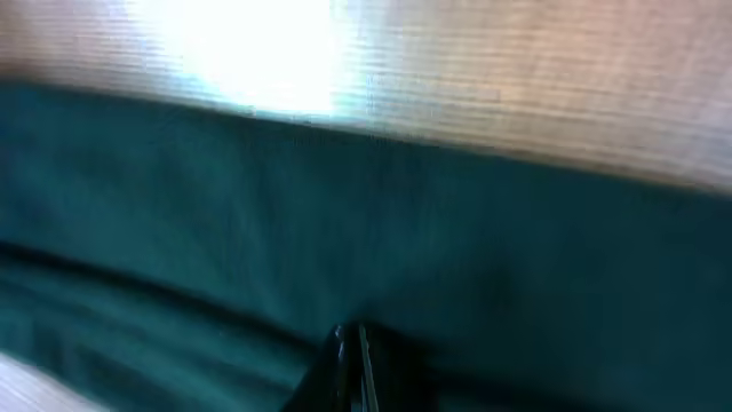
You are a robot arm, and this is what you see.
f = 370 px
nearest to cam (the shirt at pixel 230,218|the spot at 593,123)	The spot at 593,123.
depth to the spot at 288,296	115 millimetres.
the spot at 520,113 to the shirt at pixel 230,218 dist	87 millimetres.
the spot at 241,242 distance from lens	117 millimetres.
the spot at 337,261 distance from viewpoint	105 millimetres.
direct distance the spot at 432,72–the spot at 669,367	85 millimetres.
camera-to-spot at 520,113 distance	84 millimetres.
